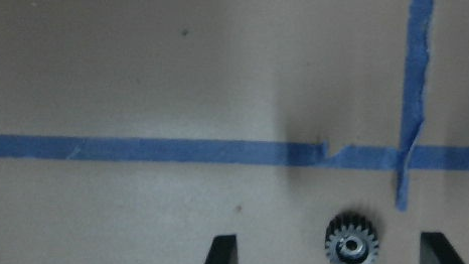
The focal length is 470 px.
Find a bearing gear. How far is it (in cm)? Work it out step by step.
Location: (352, 237)
Opposite edges: (325, 242), (377, 242)
Size in pixels = 377 - 325 = 52 px
True size ≈ 2.1 cm
Depth = focal length × true size / size in pixels = 470 × 2.1 / 52 = 19.0 cm
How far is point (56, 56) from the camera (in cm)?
19.3
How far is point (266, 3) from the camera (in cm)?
18.4
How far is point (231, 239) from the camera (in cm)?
19.2
